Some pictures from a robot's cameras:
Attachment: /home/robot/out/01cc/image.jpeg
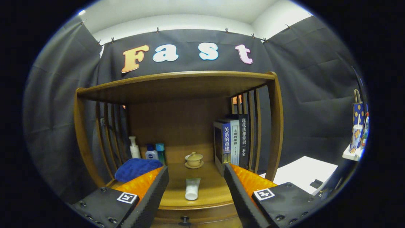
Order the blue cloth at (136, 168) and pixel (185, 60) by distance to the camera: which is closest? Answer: That would be the blue cloth at (136, 168).
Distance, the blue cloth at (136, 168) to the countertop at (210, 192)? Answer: Around 0.312 metres.
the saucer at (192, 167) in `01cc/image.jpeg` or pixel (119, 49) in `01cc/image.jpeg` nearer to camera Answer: The saucer at (192, 167) in `01cc/image.jpeg` is nearer the lens.
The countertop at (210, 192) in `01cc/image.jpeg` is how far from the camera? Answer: Depth: 0.312 metres.
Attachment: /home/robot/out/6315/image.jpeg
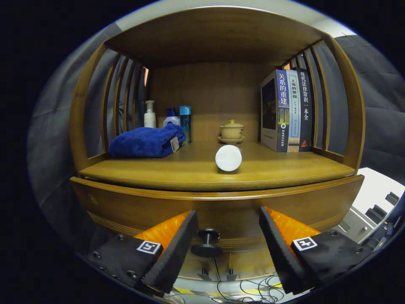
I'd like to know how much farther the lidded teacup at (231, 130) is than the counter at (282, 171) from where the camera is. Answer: Approximately 0.235 metres.
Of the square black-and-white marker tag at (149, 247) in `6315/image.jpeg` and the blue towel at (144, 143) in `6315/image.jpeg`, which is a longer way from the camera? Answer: The blue towel.
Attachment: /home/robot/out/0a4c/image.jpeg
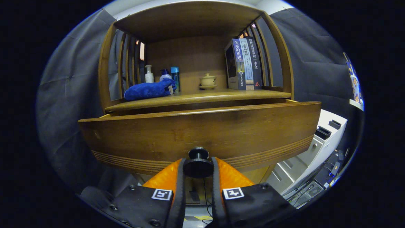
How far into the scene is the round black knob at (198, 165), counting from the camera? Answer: Looks like 0.115 metres.
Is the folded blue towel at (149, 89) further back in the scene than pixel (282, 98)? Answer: yes
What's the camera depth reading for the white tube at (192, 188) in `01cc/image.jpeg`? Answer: It's about 0.306 metres away.
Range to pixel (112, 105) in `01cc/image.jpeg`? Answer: 0.418 metres or so.
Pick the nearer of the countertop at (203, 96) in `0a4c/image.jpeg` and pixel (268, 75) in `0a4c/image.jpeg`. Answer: The countertop at (203, 96) in `0a4c/image.jpeg`.
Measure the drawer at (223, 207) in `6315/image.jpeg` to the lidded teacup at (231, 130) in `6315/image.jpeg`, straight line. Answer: Around 0.329 metres, point to point.
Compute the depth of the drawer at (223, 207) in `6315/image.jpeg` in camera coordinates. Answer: Roughly 0.137 metres from the viewpoint.
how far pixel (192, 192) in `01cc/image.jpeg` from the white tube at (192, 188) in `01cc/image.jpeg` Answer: They're about 0.023 metres apart.
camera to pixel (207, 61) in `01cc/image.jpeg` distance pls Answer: It's about 0.900 metres away.
